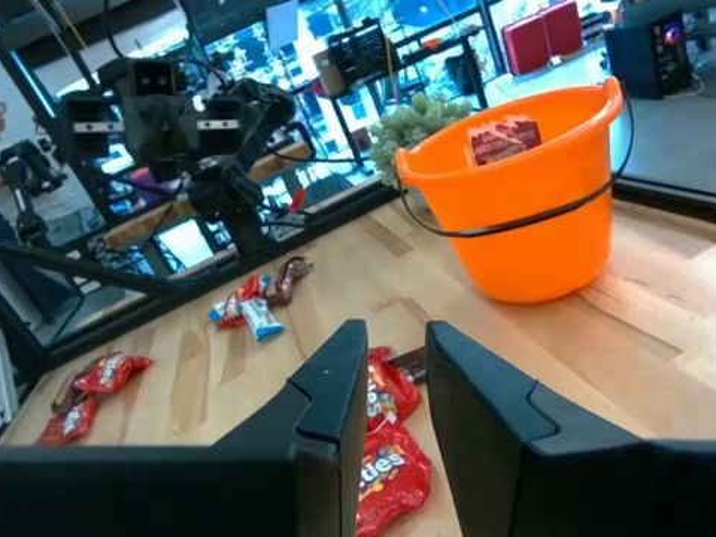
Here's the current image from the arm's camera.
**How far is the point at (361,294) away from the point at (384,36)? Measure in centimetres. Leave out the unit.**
319.3

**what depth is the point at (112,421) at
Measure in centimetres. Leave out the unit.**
50.5

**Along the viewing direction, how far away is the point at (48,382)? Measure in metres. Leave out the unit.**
0.677

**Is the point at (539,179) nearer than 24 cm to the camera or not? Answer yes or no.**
no

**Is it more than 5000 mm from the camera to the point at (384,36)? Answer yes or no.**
no

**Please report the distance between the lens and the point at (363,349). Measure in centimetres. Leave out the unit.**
9.0

